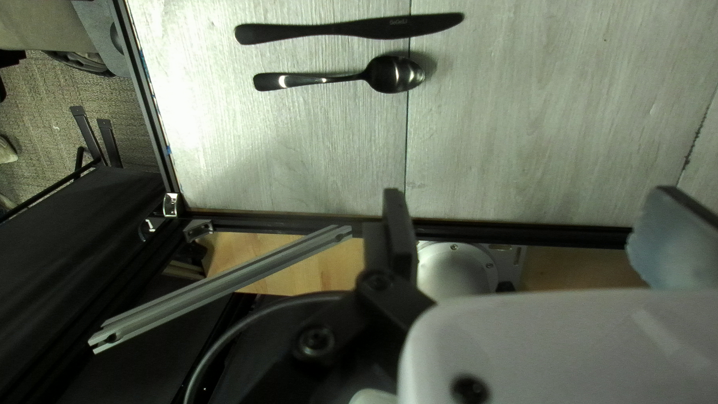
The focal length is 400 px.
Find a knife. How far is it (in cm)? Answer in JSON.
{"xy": [397, 27], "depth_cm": 41.4}
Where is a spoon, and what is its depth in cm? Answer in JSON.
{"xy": [392, 73], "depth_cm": 42.3}
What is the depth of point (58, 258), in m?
1.138
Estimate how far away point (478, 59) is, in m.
0.421
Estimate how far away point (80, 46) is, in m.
0.746
